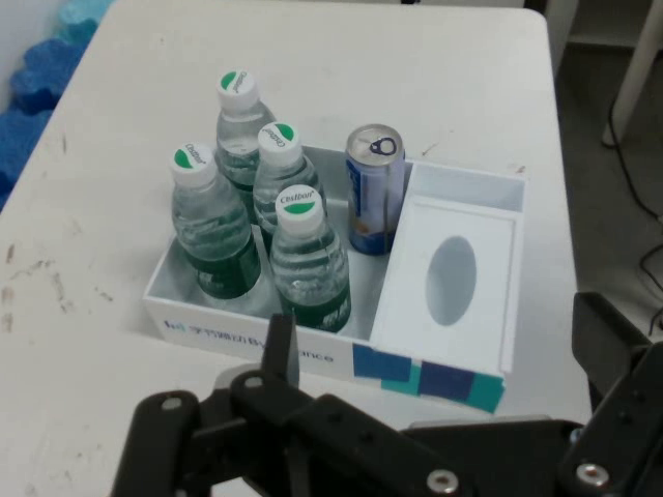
[INFO] the can near x=374, y=186 width estimate: 4.8 cm
[INFO] the can near x=374, y=186 camera depth: 53.0 cm
